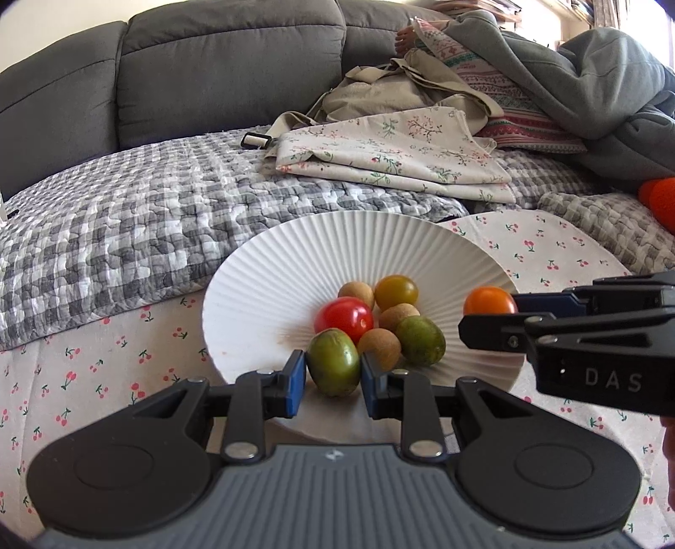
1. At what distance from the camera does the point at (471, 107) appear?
17.6 inches.
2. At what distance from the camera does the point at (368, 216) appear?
11.1 inches.
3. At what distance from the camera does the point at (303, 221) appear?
10.8 inches.
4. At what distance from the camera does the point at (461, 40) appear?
18.6 inches.
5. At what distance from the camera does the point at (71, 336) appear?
8.2 inches.
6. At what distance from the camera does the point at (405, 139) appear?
17.5 inches.
